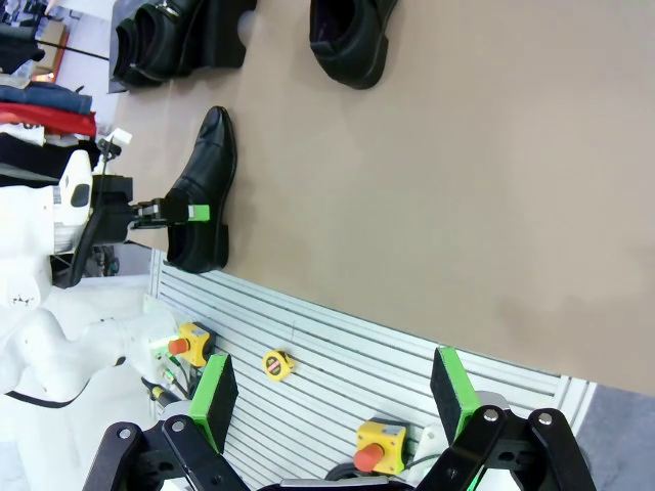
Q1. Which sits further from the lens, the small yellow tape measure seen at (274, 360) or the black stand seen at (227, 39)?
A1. the small yellow tape measure

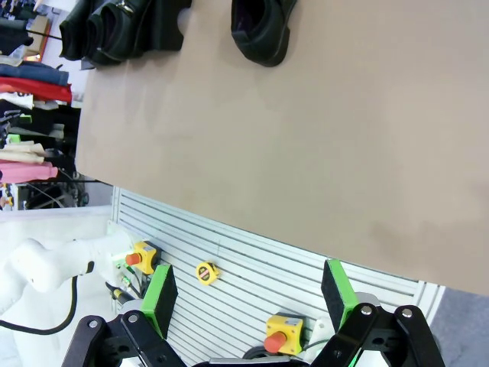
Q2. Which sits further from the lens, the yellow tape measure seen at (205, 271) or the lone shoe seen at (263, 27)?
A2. the yellow tape measure

